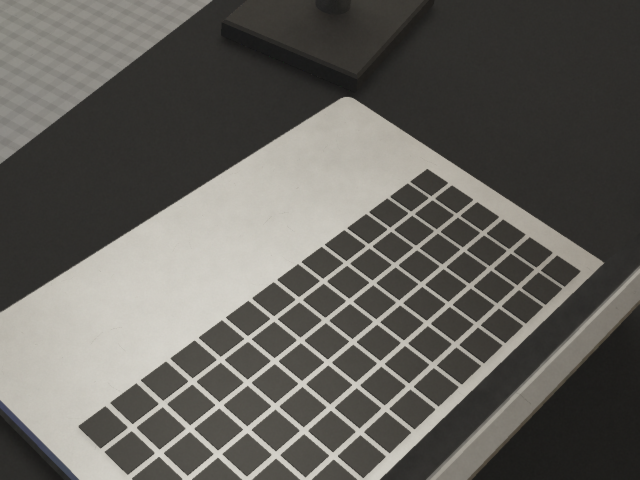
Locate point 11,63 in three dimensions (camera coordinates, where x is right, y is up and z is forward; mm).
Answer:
(-597, 342, 2003)

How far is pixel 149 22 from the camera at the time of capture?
213.6cm

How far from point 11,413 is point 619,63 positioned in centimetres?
48.8

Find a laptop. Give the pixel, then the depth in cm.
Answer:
(310, 322), 53.6 cm

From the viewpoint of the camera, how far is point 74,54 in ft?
6.696

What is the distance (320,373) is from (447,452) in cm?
21.1

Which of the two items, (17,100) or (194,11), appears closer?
(17,100)

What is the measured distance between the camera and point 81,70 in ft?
6.593

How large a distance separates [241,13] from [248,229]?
7.94 inches

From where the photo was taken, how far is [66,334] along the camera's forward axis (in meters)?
0.517

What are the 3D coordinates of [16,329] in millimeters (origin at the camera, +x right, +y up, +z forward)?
(-151, -45, 516)

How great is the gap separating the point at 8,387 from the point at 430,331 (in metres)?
0.213

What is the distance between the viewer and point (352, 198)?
60.3 cm

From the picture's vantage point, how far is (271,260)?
56.4cm

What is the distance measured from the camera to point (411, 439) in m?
0.495

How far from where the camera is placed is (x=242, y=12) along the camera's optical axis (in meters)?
0.713

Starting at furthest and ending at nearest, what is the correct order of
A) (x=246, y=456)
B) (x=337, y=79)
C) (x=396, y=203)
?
(x=337, y=79) → (x=396, y=203) → (x=246, y=456)

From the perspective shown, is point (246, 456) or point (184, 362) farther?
point (184, 362)
